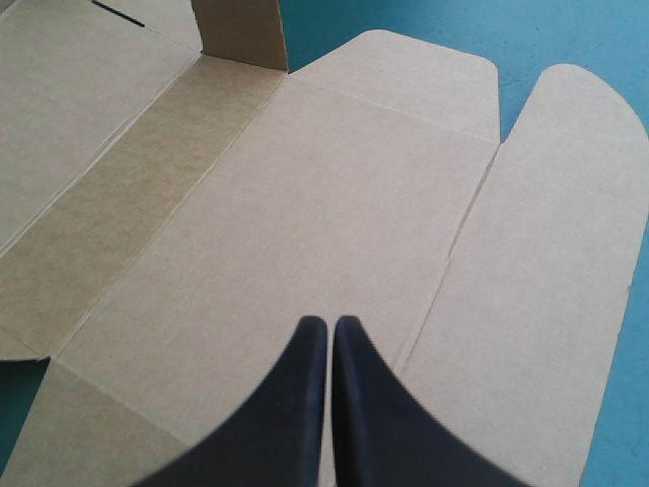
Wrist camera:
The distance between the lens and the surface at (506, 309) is 29.4 cm.
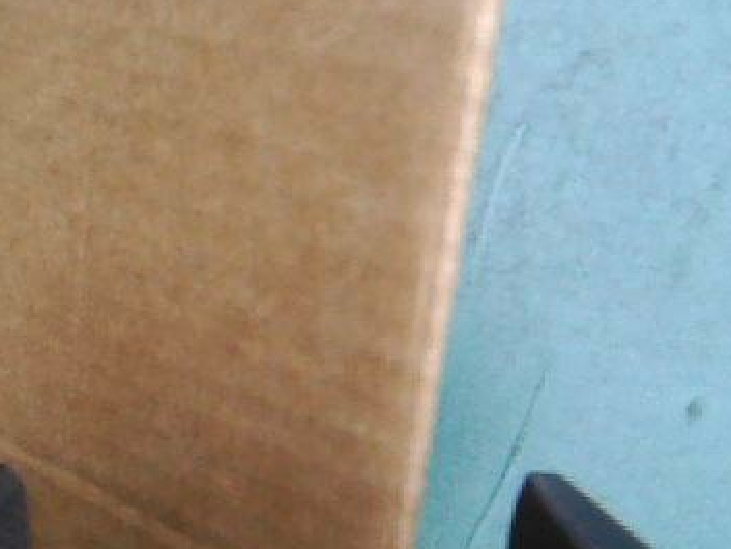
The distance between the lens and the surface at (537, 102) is 21.8 cm.
